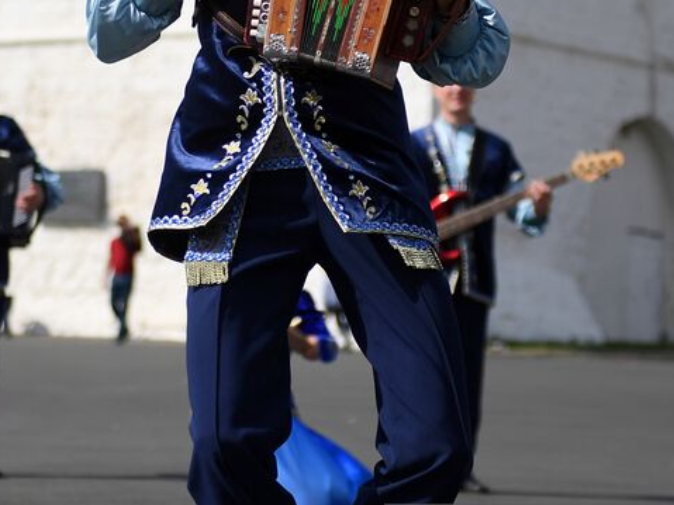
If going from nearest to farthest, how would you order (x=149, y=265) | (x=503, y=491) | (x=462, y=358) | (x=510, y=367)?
(x=462, y=358) → (x=503, y=491) → (x=510, y=367) → (x=149, y=265)

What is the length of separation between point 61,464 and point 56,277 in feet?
69.5

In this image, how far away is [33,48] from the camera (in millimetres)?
35629

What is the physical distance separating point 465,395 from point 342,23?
846 millimetres

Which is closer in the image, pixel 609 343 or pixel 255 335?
pixel 255 335

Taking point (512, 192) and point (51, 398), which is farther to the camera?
point (51, 398)

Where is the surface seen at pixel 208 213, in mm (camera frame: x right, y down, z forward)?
(-276, -85, 5381)

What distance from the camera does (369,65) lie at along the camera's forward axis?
533 centimetres

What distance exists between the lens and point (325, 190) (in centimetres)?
536

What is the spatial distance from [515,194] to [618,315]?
82.1 feet

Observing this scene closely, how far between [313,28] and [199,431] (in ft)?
2.95

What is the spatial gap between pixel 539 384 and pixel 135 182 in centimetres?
1245

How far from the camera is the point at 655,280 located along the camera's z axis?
1529 inches

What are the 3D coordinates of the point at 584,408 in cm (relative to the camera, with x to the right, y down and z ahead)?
(204, 128, 2048)

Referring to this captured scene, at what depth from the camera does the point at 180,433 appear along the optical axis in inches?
667

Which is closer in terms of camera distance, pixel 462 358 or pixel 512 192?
pixel 462 358

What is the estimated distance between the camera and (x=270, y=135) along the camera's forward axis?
5.41m

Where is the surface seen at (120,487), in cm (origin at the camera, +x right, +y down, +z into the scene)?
(-114, 123, 1315)

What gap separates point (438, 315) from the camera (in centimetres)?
541

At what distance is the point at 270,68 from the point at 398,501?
98 cm

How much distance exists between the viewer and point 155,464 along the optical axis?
14623 millimetres

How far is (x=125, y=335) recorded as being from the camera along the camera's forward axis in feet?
110

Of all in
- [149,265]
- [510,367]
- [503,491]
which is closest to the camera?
[503,491]
